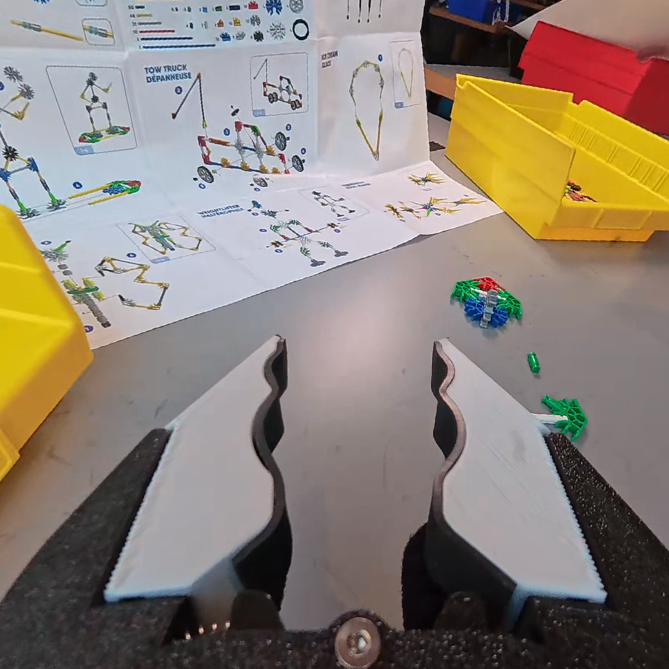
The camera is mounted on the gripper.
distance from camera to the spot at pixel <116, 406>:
9.3 inches
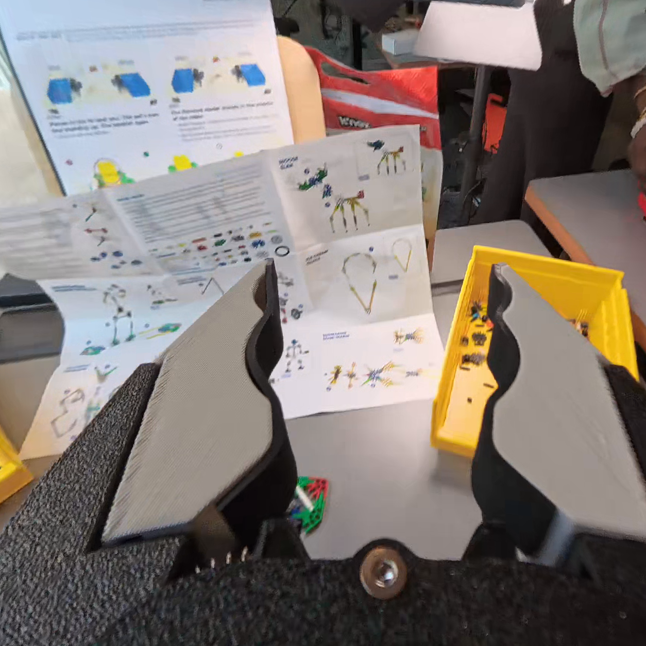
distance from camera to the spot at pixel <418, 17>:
67.7 inches
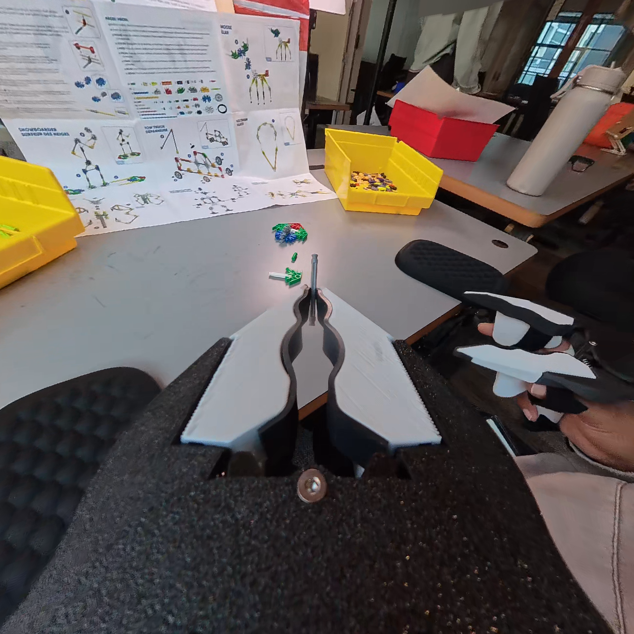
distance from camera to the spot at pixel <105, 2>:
15.3 inches
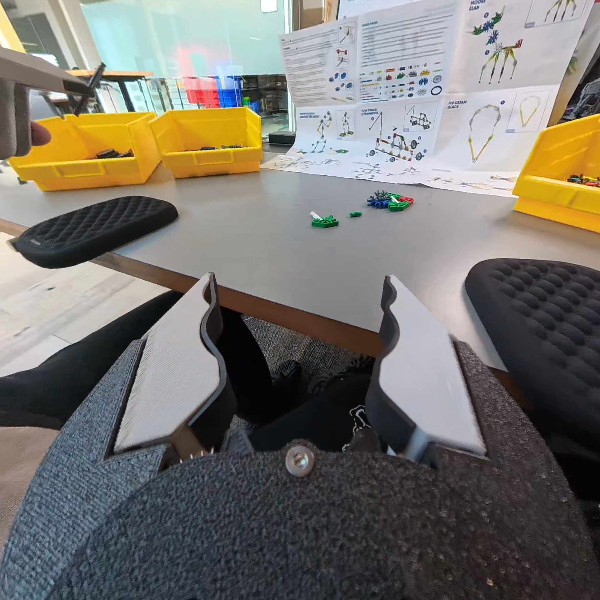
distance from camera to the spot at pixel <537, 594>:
1.5 inches
